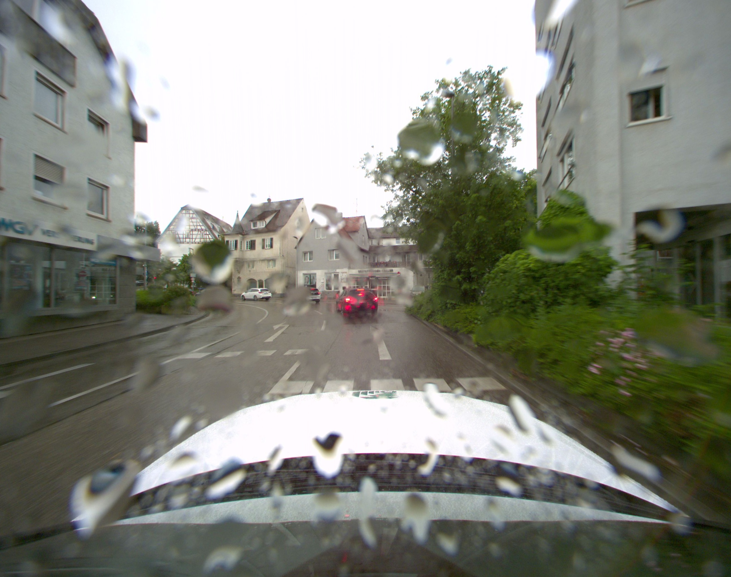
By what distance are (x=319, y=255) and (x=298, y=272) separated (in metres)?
3.86

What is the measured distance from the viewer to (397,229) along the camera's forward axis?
16.9 m

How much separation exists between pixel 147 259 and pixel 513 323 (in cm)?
1623

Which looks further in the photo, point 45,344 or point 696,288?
point 696,288

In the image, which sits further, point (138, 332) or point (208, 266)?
point (208, 266)

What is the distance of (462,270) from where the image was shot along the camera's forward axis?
821cm

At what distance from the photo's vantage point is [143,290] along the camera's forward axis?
18070mm

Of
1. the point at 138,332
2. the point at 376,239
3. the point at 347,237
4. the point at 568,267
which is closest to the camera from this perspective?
the point at 568,267

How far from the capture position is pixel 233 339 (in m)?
8.66

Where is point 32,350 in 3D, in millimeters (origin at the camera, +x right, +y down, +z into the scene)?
(-9031, 1664, 7311)

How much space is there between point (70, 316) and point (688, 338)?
16132mm

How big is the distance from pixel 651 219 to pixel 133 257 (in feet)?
64.3

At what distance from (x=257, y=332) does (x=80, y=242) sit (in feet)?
23.8

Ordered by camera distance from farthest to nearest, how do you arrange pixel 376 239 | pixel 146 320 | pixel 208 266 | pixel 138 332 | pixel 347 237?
pixel 208 266 → pixel 376 239 → pixel 347 237 → pixel 146 320 → pixel 138 332

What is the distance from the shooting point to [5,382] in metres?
8.07

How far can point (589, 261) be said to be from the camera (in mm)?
4822

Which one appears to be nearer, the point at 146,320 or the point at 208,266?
the point at 146,320

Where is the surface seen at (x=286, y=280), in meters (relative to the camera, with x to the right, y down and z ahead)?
(-11.89, -0.91, 38.90)

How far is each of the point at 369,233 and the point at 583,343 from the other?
43.6 metres

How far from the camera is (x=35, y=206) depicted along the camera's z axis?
9.14 m

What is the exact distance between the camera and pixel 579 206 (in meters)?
6.61

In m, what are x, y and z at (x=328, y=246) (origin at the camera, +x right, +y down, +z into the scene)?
(-5.45, -5.06, 35.18)

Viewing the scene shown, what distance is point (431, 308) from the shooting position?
34.1 ft
